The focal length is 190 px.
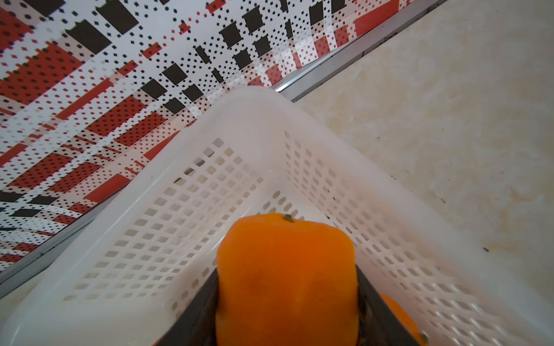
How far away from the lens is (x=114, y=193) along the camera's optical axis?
303mm

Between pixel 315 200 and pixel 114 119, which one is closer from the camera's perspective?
pixel 315 200

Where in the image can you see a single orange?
(286, 270)

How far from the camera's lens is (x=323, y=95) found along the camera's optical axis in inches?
10.33

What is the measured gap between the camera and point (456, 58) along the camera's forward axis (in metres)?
0.235

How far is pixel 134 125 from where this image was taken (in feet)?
0.802

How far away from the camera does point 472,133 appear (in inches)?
8.04

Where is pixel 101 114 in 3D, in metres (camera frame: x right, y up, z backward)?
(-0.197, 0.057, -0.215)

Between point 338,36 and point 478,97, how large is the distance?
183 millimetres

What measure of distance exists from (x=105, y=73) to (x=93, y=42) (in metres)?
0.027

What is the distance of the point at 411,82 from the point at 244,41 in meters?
0.208

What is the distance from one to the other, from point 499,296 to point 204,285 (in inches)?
5.45

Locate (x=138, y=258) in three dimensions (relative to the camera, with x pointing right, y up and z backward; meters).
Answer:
(-0.126, -0.074, -0.174)

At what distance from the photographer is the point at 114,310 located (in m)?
0.183

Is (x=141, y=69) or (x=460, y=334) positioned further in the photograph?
(x=141, y=69)

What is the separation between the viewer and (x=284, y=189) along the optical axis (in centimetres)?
22.8

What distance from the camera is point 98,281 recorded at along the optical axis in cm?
16.1

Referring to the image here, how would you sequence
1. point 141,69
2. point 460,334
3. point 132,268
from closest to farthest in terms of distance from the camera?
point 460,334, point 132,268, point 141,69
